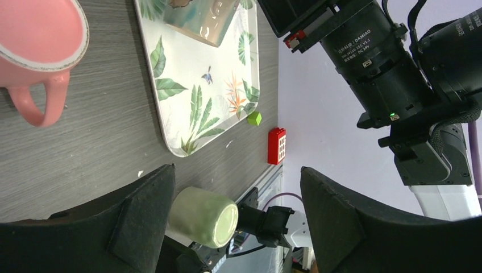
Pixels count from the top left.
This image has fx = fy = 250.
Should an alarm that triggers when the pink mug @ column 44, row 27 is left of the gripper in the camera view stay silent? no
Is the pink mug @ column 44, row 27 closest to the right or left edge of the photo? left
